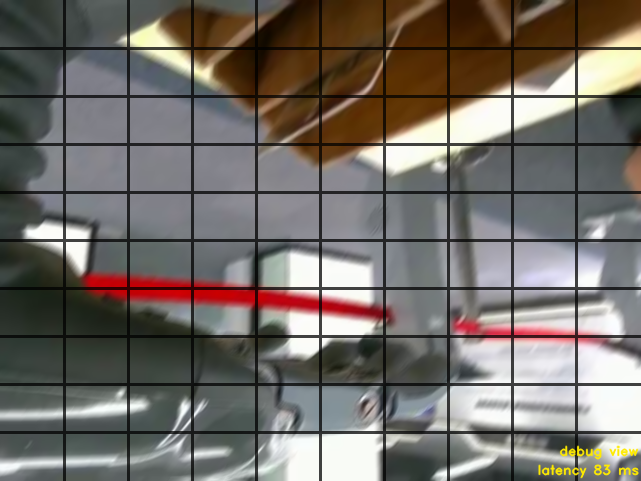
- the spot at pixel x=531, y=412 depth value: 6.91 metres
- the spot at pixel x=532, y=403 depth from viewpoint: 6.94 metres
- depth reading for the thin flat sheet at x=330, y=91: 0.15 metres
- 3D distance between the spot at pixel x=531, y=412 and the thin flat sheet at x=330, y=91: 8.12 metres
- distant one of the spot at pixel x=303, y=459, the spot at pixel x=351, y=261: the spot at pixel x=351, y=261
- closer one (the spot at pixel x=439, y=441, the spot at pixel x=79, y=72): the spot at pixel x=79, y=72
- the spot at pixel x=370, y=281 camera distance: 4.20 metres
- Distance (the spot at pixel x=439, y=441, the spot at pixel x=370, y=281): 5.48 metres
